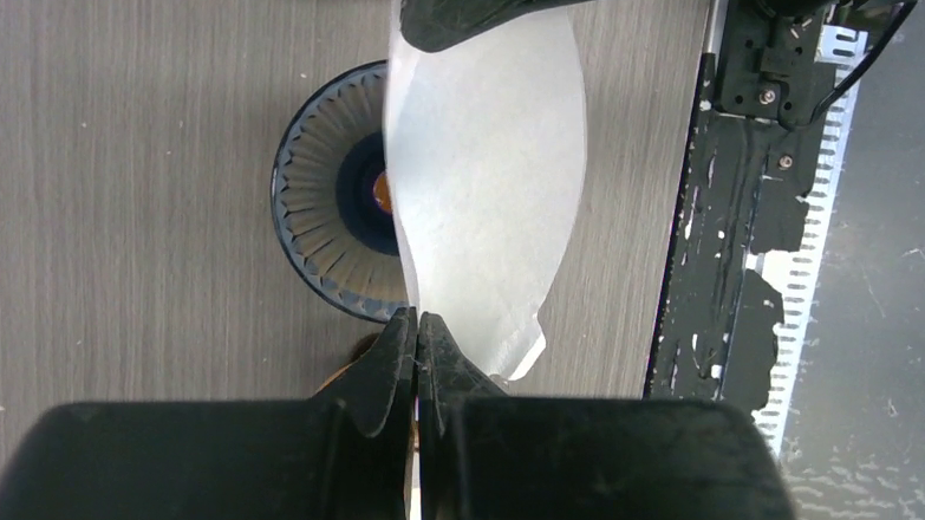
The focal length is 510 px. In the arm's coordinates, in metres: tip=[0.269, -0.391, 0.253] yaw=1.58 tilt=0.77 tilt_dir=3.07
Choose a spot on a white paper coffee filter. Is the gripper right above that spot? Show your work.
White paper coffee filter: at (484, 99)
Spot straight below the gripper: (395, 247)
Offset right in the image ≈ 0.020 m
Offset up in the image ≈ 0.064 m
Image right, in the arm's axes = (cos(yaw), sin(yaw)) = (cos(1.58), sin(1.58)) = (-0.009, 1.000)
Image up, in the arm's axes = (-sin(yaw), cos(yaw)) = (-1.000, -0.009)
Move = offset right × image right + offset up × image up = 0.020 × (-0.009, 1.000) + 0.064 × (-1.000, -0.009) = (-0.064, 0.019) m
Target = tip + move = (0.269, -0.391) + (-0.064, 0.019) = (0.205, -0.372) m
Length of the move = √((-0.064)² + 0.019²) = 0.067 m
Lined up (within 0.02 m)? 0.067 ≥ 0.02, so no
